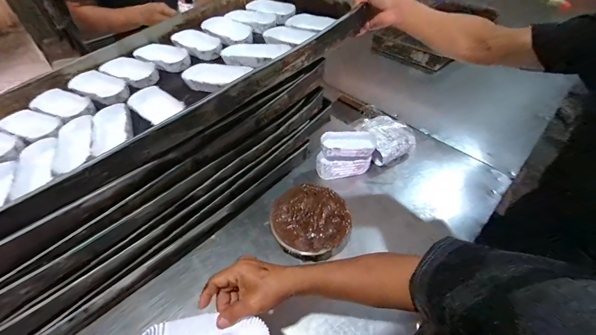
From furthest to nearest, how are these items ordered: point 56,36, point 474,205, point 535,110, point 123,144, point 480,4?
1. point 480,4
2. point 56,36
3. point 535,110
4. point 474,205
5. point 123,144

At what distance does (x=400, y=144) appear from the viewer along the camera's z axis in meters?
0.777

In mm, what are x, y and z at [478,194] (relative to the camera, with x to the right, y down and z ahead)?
(481, 73, 736)

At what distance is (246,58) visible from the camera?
557 millimetres

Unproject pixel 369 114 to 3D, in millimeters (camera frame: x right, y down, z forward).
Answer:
(237, -174, 911)

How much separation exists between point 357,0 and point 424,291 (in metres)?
0.549

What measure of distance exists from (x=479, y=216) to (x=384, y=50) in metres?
0.783

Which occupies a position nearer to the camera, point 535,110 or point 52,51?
point 535,110

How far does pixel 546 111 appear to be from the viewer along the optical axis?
85.1 cm

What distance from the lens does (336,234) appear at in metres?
0.606

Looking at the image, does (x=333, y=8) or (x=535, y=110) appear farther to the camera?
(x=535, y=110)

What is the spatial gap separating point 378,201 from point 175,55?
0.595 metres

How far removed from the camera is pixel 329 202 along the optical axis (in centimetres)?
64.8

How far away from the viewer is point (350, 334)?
520 mm

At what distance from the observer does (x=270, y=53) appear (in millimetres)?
565

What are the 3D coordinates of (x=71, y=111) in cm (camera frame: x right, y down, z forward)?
(-43.1, -10.7, 52.5)

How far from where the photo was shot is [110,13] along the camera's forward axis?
88.8 cm

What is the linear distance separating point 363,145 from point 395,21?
0.304 metres

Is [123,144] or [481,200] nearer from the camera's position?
[123,144]

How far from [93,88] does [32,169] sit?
22.1 cm

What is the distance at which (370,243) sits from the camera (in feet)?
2.201

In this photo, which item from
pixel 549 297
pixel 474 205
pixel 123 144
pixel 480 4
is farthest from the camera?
pixel 480 4

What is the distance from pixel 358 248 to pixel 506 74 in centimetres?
69.6
